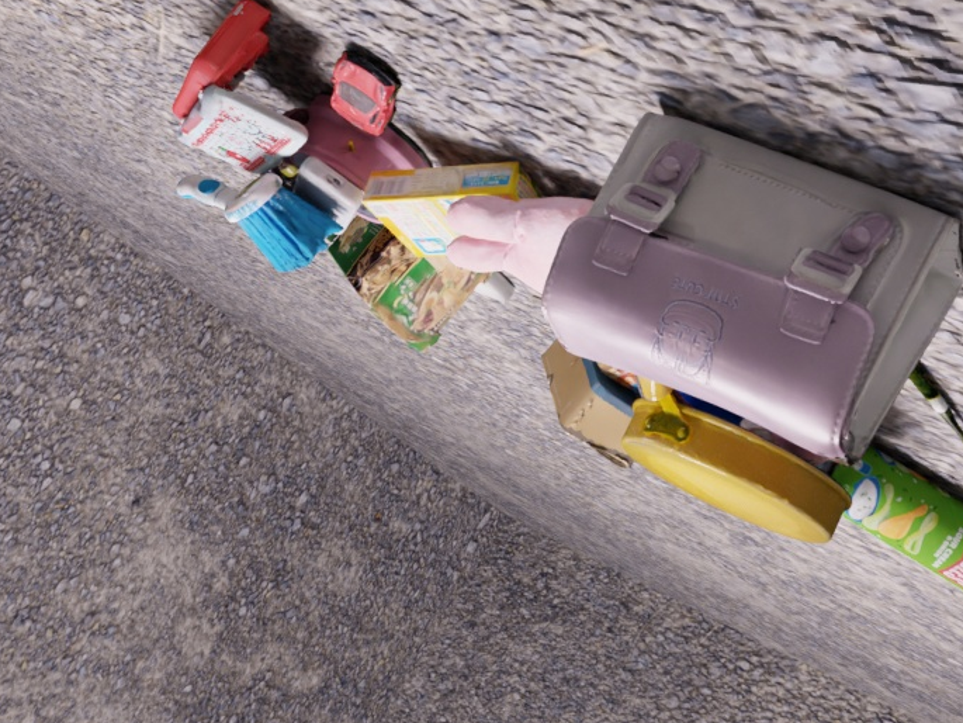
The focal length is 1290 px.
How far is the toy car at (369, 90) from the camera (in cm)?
98.2
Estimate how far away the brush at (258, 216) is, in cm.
114.9
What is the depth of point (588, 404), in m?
1.182
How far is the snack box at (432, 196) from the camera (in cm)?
102.9
